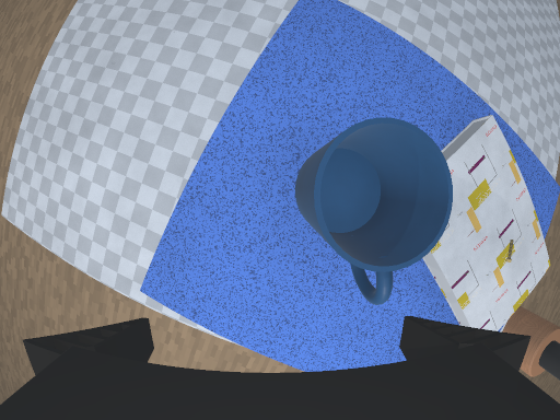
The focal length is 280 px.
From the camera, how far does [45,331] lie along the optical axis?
0.87 m

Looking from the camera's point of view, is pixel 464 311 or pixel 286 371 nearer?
pixel 464 311

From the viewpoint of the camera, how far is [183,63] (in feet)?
0.71

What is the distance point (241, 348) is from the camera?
889mm

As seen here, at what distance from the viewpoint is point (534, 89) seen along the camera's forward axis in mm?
228

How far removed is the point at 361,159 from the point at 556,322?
1.86 meters

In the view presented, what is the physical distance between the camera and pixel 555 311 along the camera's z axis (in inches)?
37.32

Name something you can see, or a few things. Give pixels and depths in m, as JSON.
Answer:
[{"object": "book", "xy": [487, 231], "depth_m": 0.208}, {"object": "mug", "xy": [377, 198], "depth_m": 0.230}, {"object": "bolt", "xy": [510, 252], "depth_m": 0.207}]

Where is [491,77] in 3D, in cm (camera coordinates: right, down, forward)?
(24.0, -15.1, 22.6)

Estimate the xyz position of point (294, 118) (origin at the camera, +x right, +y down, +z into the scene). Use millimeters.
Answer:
(12, -77, 225)

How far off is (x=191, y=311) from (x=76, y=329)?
3.535 feet

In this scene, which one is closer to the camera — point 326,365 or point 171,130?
point 171,130

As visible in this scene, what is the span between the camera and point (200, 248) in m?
0.23

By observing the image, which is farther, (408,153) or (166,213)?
(166,213)

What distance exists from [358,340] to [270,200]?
16.1cm

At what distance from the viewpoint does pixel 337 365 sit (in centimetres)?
24.8

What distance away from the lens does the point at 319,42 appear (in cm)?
21.9

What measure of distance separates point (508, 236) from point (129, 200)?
36.4cm
